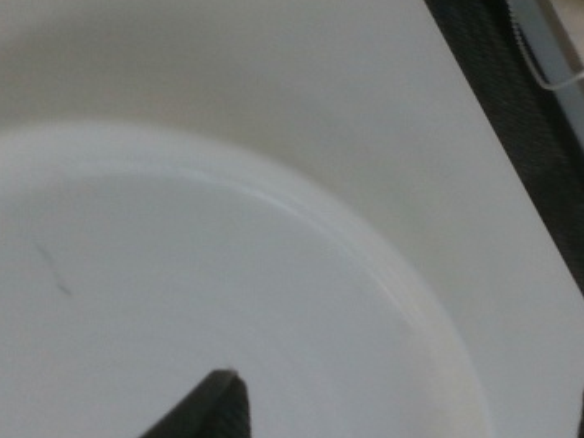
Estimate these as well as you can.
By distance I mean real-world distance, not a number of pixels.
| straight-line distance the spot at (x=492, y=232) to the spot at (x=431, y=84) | 1.7 inches. |
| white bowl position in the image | (x=94, y=325) |
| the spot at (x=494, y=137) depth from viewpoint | 7.5 inches. |
